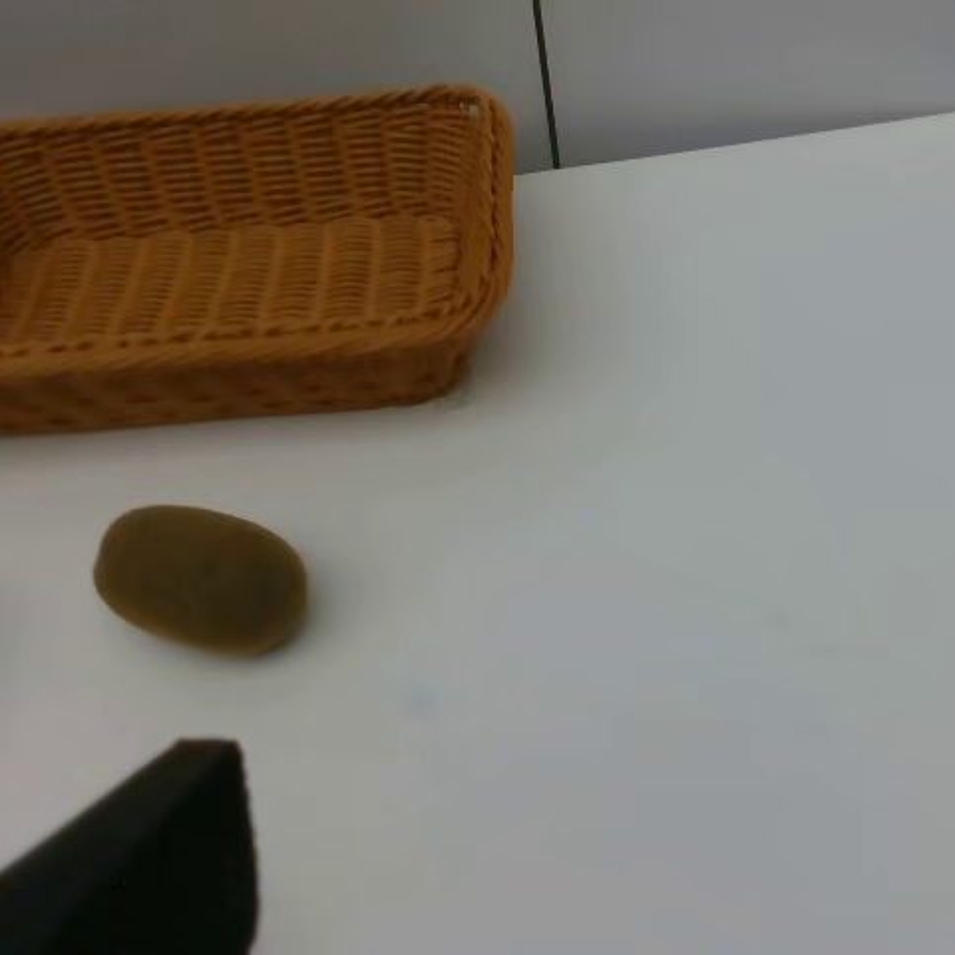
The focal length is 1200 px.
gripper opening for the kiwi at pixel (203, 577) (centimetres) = 4.9
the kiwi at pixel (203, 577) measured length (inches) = 3.0
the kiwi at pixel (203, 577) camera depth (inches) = 16.9
